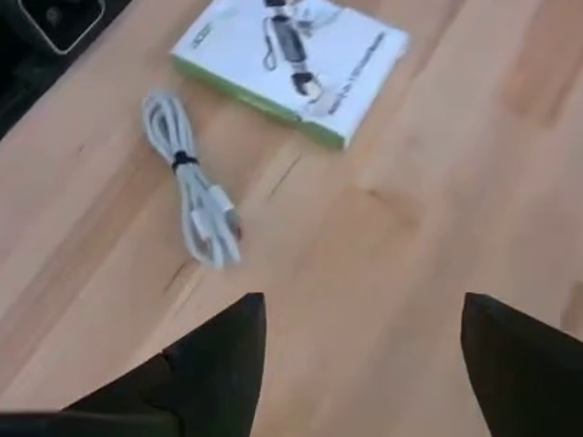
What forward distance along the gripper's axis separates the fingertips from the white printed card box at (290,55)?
Approx. 7.5 inches
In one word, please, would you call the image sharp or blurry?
Blurry
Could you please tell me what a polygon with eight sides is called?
An octagon
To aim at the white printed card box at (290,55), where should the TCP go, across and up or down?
1.3 inches to the left, then 2.4 inches up
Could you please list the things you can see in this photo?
Bundled cable, printed box, wooden surface, dark gripper fingers
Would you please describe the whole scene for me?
A pale wooden surface holds a bundled light-coloured cable and a white and green box with a picture printed on it. Two dark gripper fingers reach in from the bottom of the view, and part of a dark object shows in the top left corner.
